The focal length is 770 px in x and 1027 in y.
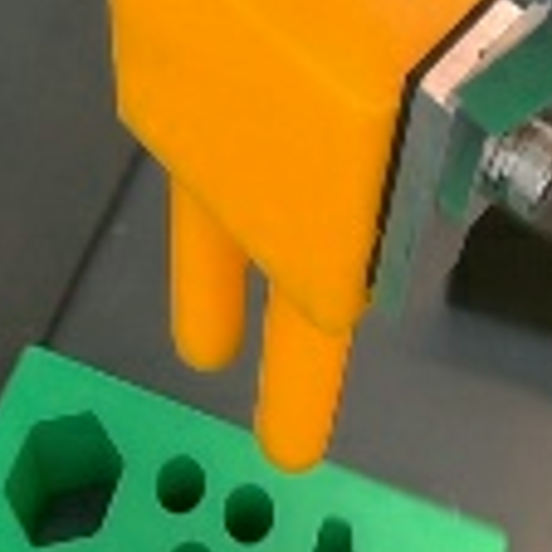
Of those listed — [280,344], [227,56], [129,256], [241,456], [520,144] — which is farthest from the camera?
[129,256]

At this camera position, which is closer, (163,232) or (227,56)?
(227,56)

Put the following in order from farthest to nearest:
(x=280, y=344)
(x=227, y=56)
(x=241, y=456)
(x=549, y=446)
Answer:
(x=549, y=446) → (x=241, y=456) → (x=280, y=344) → (x=227, y=56)

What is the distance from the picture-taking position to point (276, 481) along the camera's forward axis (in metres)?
0.335

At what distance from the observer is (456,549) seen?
0.323 m

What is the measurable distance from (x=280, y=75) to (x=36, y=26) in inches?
14.65

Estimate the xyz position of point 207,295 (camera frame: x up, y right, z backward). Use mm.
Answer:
(-4, -17, -185)

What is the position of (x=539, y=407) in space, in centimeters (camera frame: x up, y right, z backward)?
(-5.3, 14.0, -41.8)

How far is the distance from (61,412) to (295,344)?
212 millimetres

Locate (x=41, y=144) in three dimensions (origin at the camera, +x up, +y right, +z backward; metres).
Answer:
(0.058, -0.139, -0.443)

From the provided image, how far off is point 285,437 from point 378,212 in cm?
6.8

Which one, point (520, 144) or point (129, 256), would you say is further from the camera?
point (129, 256)

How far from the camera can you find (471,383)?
1.392 ft

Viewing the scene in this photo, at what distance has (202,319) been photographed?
0.189m

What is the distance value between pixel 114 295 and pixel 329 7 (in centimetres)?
34.1

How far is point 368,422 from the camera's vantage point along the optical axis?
0.410 metres

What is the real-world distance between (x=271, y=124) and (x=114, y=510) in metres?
0.228

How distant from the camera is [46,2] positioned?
18.26 inches

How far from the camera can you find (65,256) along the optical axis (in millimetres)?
443

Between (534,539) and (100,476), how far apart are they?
0.216m

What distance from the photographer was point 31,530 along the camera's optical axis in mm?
366

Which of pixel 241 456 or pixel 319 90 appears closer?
pixel 319 90

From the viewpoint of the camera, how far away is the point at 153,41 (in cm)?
14.3
